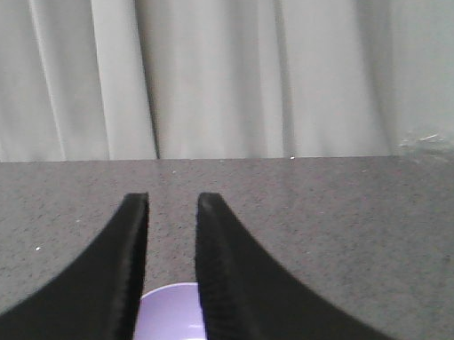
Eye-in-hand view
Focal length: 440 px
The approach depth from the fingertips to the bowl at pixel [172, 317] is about 23.5 cm.
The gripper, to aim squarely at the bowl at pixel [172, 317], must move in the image down.
